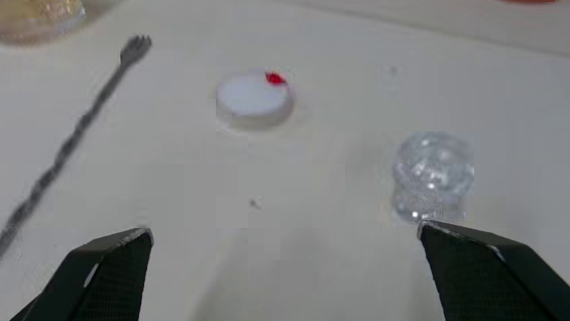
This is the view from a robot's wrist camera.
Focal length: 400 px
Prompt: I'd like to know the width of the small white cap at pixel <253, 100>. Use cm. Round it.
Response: approximately 4 cm

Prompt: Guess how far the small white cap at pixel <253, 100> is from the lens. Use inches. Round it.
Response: approximately 8 in

